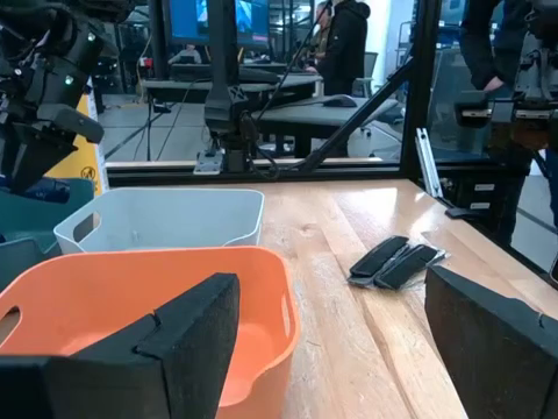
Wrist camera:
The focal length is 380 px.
- Could you tell me how far apart the surface at (320, 363) and the surface at (223, 122) really are?
- 50.1 centimeters.
- What depth would a depth sensor at the camera report for the surface at (169, 298)?
- 33.7 centimeters.
- Find the distance between the surface at (320, 363) and the camera.
- 31.2 centimeters.
- For this photo, is the surface at (223, 122) or the surface at (255, 91) closer to the camera?
- The surface at (223, 122).
- How far away does the surface at (501, 260) sit from the point where this was shot?
- 46.8 centimeters.
